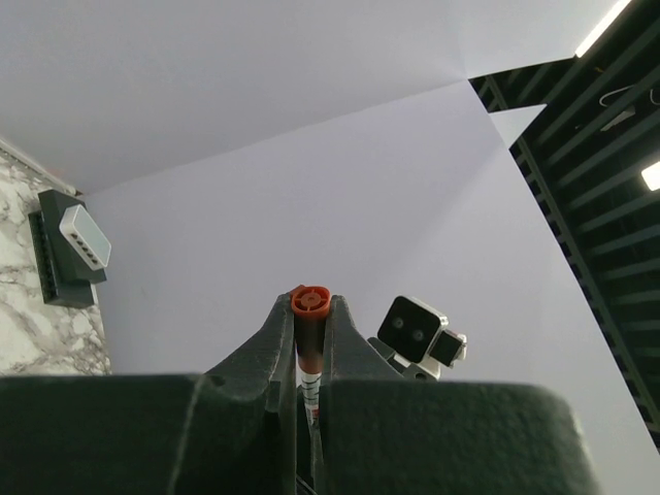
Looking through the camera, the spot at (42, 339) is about 60.2 centimeters away.
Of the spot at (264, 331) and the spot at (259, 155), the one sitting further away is the spot at (259, 155).
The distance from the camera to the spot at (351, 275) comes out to 85.2 centimeters.
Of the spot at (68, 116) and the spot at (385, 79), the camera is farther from the spot at (385, 79).
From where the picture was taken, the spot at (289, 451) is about 8.3 centimeters away.
